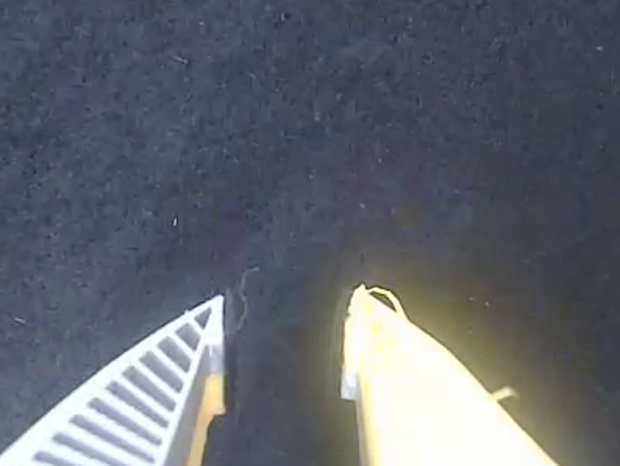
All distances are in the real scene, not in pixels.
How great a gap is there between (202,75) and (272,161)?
0.025 m

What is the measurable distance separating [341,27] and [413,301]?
0.210ft

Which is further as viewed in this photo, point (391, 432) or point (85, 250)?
point (85, 250)

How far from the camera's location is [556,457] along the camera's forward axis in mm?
164

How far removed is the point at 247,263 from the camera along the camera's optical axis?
0.156 meters

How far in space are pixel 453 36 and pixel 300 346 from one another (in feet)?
0.260

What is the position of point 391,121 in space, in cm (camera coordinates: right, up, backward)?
(1.9, 2.5, -16.1)

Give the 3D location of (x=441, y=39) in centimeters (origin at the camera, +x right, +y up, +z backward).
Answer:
(3.0, 4.5, -16.4)

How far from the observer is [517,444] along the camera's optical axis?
9.3cm

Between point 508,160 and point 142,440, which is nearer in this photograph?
point 142,440

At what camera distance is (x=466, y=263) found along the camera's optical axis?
0.162m

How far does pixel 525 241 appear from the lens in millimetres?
165

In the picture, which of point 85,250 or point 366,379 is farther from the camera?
point 85,250

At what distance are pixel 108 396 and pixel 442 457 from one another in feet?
0.156

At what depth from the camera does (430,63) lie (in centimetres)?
16.3

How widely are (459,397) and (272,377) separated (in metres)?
0.061

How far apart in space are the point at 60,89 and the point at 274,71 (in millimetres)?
47

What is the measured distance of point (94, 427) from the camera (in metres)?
0.096

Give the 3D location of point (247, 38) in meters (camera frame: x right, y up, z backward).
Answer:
(-0.014, 0.043, -0.158)

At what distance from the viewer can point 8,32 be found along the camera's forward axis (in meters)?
0.152

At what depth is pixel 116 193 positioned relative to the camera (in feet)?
0.502
